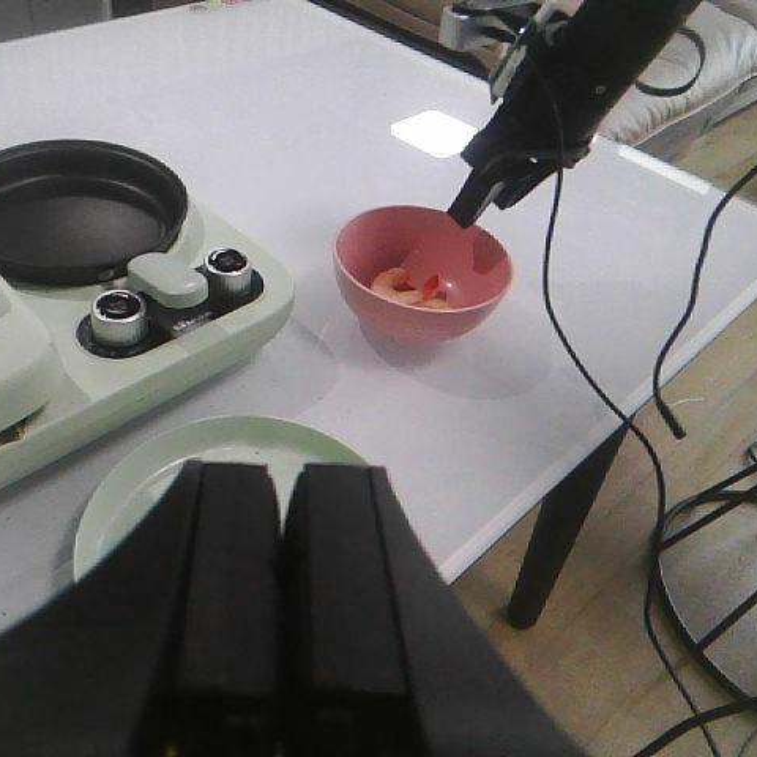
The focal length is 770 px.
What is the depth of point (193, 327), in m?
0.489
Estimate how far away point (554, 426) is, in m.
0.540
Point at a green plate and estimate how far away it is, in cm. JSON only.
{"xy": [283, 445], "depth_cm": 49.0}
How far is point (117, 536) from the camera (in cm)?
43.2
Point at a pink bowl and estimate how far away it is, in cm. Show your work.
Location: (420, 240)
Edge pixels: (336, 272), (511, 272)
Size in the image = 511 − 336 = 175 px
Actual size ≈ 13.4 cm
Depth = focal length × actual size / size in the image = 770 × 13.4 / 175 = 59.0 cm
